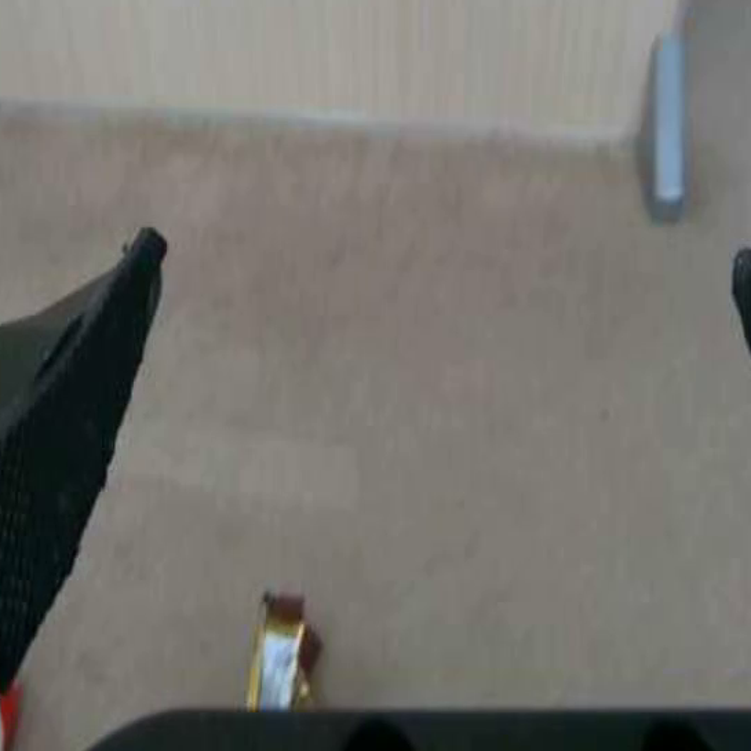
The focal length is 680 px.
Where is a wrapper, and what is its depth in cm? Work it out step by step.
Location: (283, 666)
Opposite edges: (254, 650), (317, 658)
Size in the image = sqrt((317 - 254)^2 + (658 - 650)^2) = 64 px
Physical size: about 4.0 cm
Depth = focal length * physical size / size in the image = 680 * 4.0 / 64 = 42.5 cm
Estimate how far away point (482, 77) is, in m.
0.860
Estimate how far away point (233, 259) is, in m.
0.729
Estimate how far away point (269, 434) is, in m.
0.581
